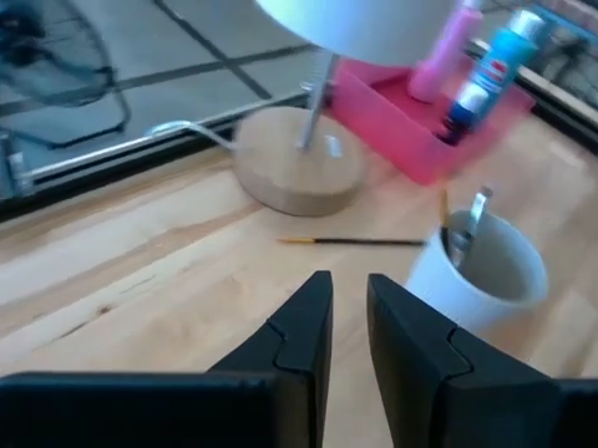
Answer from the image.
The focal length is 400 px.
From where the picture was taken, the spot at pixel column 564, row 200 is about 53.9 cm away.
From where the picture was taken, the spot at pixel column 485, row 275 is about 31.6 cm away.
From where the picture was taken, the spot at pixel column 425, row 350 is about 6.4 cm away.
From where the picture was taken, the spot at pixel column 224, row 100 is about 209.9 cm away.
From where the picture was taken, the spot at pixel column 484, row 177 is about 52.7 cm away.
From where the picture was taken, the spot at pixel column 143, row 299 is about 30.8 cm away.
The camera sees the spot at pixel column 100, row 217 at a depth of 34.7 cm.
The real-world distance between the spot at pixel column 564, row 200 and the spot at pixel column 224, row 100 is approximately 183.3 cm.
